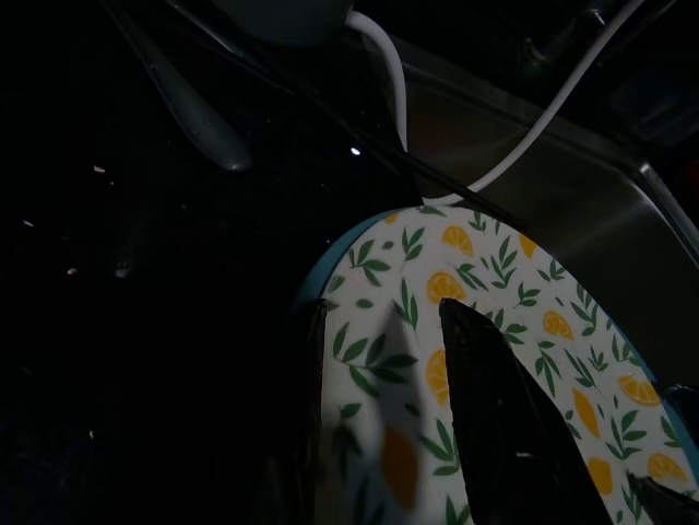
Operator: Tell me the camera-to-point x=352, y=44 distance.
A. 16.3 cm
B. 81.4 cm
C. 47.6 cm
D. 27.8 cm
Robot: D. 27.8 cm
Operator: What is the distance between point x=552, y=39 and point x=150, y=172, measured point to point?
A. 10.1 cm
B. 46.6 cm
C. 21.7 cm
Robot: B. 46.6 cm
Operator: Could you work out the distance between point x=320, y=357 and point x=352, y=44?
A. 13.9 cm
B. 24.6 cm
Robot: B. 24.6 cm
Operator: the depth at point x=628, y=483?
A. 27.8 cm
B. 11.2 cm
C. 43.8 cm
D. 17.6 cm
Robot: D. 17.6 cm
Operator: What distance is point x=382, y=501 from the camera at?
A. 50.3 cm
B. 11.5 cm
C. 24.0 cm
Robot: B. 11.5 cm
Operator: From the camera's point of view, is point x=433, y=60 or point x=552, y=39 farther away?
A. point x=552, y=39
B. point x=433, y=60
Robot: A. point x=552, y=39
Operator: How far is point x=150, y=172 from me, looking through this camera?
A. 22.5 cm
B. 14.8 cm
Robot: B. 14.8 cm
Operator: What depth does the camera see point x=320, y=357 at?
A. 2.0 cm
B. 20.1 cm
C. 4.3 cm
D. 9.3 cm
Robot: D. 9.3 cm
